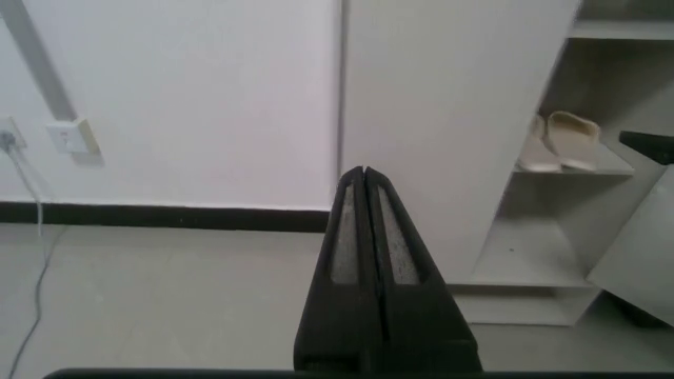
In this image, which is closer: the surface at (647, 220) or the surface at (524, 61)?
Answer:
the surface at (524, 61)
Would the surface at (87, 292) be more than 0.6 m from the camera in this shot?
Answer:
yes
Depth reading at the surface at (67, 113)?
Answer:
0.776 m
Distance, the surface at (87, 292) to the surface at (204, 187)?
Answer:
0.365 m
